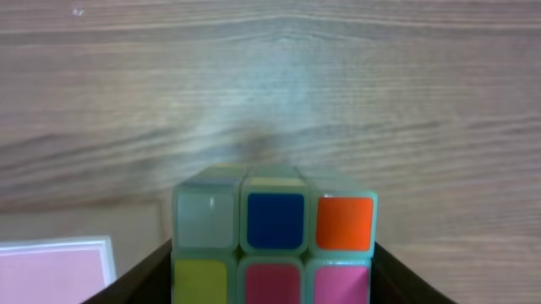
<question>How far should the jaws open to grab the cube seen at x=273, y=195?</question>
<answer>0.7 in</answer>
